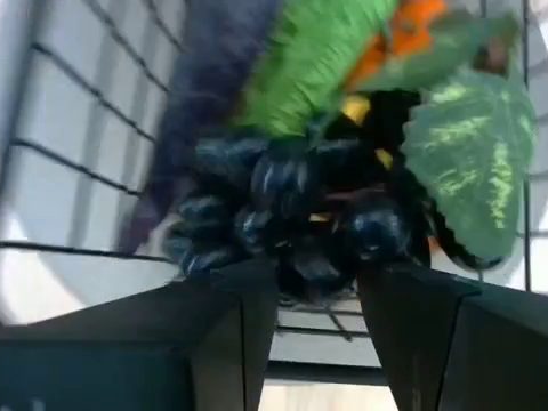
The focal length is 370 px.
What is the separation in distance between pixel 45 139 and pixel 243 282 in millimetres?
233

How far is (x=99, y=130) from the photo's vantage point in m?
0.25

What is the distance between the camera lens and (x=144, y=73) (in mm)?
264

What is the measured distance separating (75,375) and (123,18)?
0.29 metres

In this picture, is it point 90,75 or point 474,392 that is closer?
point 474,392

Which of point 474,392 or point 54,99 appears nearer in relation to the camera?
point 474,392

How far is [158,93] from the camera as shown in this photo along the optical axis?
10.30 inches

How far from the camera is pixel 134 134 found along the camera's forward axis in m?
0.25

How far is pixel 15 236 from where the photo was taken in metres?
0.23

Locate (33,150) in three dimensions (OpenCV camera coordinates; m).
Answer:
(-0.156, -0.036, 0.243)

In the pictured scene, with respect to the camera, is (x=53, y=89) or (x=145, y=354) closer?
(x=145, y=354)

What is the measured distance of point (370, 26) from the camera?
0.16 meters

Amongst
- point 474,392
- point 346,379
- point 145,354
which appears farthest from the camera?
point 346,379

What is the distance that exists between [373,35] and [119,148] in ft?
0.58

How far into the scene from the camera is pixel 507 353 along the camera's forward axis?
51mm

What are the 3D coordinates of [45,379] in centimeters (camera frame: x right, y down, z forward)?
(-2.3, 1.8, 3.8)

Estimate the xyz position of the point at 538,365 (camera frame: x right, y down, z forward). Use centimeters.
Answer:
(3.4, 2.1, 4.6)

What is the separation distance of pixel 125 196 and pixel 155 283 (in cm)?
6.0

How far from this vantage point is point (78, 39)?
264 millimetres

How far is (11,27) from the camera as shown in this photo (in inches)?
10.22

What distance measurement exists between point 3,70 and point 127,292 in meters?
0.17

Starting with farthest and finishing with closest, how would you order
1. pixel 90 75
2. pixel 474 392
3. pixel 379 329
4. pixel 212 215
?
pixel 90 75 > pixel 212 215 > pixel 379 329 > pixel 474 392
